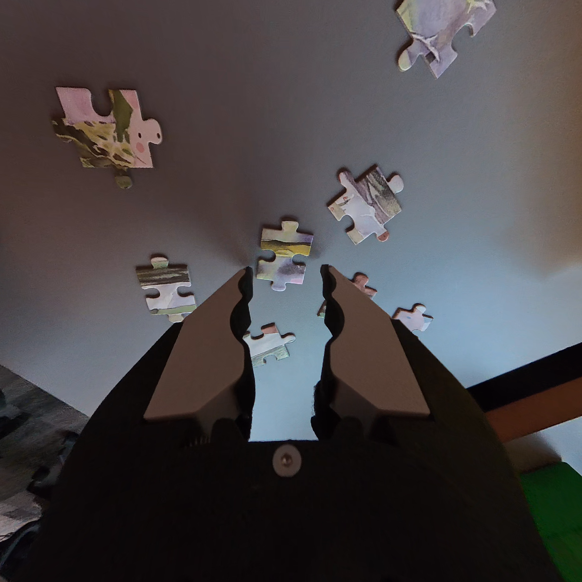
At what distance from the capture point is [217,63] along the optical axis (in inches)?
4.31

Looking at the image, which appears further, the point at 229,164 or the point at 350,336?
the point at 229,164

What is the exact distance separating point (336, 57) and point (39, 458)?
1979 mm

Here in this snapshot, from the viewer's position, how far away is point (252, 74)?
0.368ft

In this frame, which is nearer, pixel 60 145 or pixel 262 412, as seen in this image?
pixel 60 145

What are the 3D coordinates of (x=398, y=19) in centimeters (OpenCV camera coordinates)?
(4.7, -12.0, 10.8)

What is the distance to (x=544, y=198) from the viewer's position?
151 millimetres

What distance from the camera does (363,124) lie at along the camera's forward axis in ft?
0.41

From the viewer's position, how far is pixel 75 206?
0.13 metres

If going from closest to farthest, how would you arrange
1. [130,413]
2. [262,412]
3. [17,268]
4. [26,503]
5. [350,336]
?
1. [130,413]
2. [350,336]
3. [17,268]
4. [262,412]
5. [26,503]

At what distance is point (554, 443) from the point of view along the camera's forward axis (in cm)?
25.7

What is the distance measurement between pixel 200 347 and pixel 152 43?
130 mm

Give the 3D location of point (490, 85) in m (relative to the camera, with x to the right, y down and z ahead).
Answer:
(0.099, -0.102, 0.122)

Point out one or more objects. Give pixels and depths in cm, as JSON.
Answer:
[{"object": "worktop", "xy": [441, 283], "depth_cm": 17.5}]

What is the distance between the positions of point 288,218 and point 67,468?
132 mm

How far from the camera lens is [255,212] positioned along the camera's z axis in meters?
0.14

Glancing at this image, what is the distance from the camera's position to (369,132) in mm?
127

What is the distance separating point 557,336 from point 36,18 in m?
0.38
